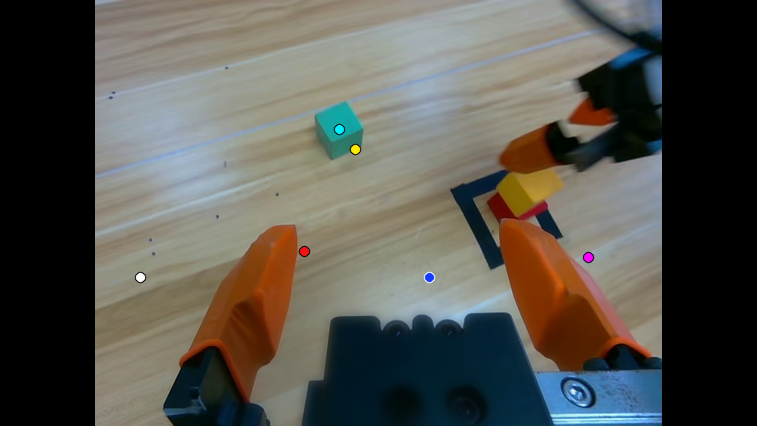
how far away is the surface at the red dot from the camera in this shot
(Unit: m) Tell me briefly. The camera is 0.372 meters from the surface at the red dot.
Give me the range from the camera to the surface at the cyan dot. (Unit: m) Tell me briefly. I'd estimate 0.379 meters.
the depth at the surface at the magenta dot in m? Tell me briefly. The camera is 0.402 meters from the surface at the magenta dot.
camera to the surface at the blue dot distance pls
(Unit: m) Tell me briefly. Close to 0.376 meters.
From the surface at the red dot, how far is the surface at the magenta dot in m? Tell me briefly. Estimated: 0.324 meters.
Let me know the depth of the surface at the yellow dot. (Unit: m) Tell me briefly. Approximately 0.416 meters.
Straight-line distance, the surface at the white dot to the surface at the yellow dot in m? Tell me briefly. They're about 0.264 meters apart.
